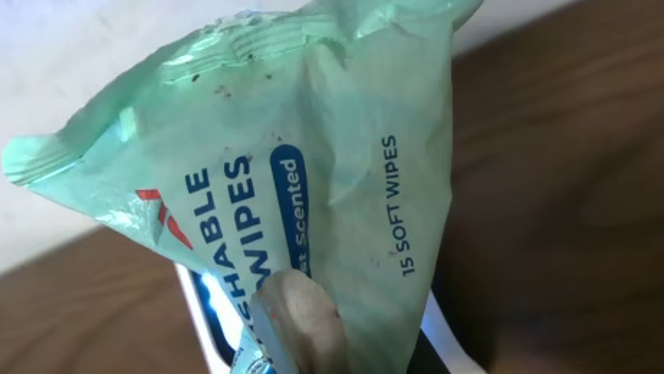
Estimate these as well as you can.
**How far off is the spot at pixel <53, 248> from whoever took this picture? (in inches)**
Approximately 14.4 inches

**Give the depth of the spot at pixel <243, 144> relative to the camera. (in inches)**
Approximately 2.9 inches

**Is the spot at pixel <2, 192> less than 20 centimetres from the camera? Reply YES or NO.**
NO

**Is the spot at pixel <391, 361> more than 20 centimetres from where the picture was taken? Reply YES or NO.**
NO

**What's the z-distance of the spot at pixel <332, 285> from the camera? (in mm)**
Approximately 75 millimetres

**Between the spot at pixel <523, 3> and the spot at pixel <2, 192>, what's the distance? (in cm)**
Approximately 32.3 centimetres

